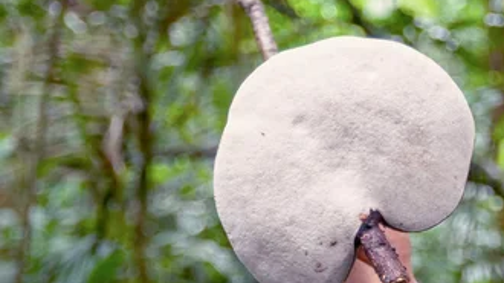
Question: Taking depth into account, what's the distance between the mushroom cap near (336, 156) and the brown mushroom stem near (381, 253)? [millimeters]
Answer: Approximately 83mm.

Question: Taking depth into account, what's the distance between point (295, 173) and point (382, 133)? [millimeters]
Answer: Approximately 73mm.

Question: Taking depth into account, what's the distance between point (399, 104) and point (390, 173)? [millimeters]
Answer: Approximately 52mm.

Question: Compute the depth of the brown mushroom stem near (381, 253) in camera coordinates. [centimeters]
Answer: Approximately 86.8cm.

